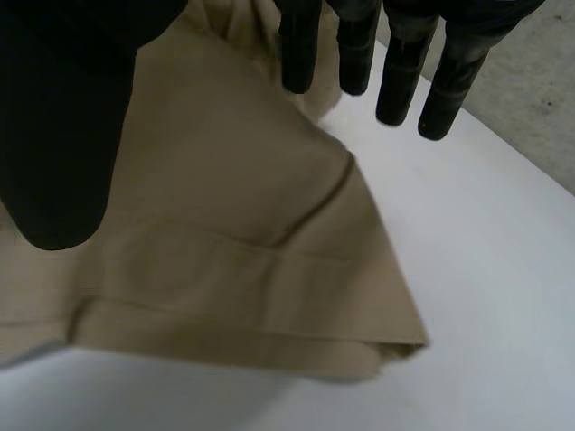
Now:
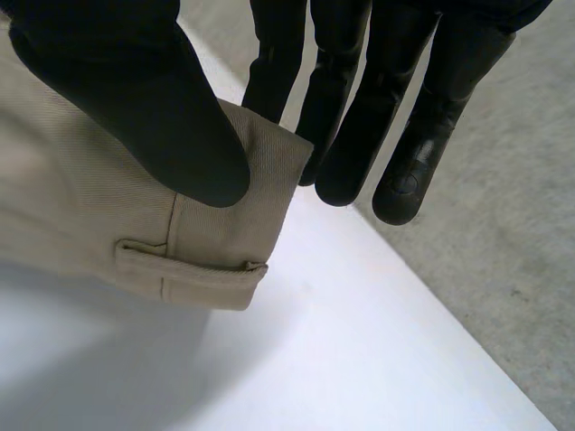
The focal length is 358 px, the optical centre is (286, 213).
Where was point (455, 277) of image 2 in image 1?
out of view
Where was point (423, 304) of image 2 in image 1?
[560, 203]
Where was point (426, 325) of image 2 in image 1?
[565, 223]
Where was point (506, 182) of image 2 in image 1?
out of view
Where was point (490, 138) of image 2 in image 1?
out of view
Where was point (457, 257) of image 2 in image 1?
out of view
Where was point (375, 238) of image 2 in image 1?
[493, 138]
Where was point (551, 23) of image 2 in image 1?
out of view
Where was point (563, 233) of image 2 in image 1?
out of view
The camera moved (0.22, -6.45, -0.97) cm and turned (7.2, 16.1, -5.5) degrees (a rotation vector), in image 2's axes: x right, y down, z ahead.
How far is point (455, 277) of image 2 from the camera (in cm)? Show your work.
Same point in image 1: out of view, so can't triangulate
Depth by eye ≈ 63.4 cm
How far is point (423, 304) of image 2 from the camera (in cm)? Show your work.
Same point in image 1: (560, 203)
Lens distortion: small
Corrected for the turn = (560, 203) rotated by (-7.2, -16.1, 5.5) degrees = (425, 265)
Parallax in y = 265 - 304 = -39 px
Pixels from centre = 265 - 213 = 52 px
Depth = (focal length × move down - pixels from centre × move ahead) / parallax = (358 × (-6.45) - 52 × (-0.97)) / (-39) = (-2309.1 - (-50.44)) / (-39) = -2258.66 / (-39) = 57.9 cm
